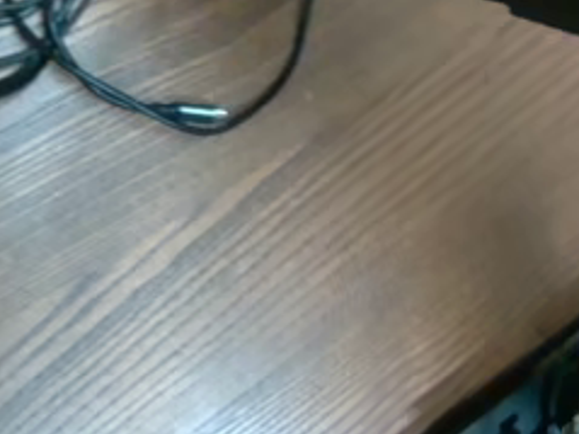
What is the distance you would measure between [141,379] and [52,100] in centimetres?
16.3

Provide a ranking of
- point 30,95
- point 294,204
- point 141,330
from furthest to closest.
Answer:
point 294,204 > point 141,330 > point 30,95

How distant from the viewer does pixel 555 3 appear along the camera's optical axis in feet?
0.724

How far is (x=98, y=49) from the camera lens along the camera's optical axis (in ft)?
1.356

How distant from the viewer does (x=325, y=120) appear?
47.6 cm

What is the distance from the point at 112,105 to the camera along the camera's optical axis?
42.0 cm

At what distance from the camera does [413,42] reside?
0.498 meters

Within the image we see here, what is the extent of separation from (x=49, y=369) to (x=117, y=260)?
70 millimetres

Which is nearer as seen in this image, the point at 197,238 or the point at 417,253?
the point at 197,238

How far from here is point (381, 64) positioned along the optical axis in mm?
489

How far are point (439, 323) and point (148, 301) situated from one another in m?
0.195

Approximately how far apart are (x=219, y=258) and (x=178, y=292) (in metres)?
0.031

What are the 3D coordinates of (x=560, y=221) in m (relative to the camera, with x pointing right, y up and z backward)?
(0.180, -0.003, -0.560)

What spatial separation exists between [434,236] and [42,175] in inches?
9.84

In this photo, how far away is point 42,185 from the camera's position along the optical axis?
40.7cm

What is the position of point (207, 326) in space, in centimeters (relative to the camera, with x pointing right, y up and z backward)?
(-4.9, -6.3, -45.5)

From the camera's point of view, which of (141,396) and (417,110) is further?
(417,110)

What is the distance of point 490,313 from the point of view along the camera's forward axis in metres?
0.541

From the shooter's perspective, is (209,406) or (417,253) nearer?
(209,406)

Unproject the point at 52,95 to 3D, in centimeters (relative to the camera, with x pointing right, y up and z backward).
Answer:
(-12.6, 6.4, -40.5)

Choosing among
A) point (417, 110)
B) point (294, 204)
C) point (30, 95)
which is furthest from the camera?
point (417, 110)

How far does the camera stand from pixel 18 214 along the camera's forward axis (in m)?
0.403

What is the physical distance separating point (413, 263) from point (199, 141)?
0.161m
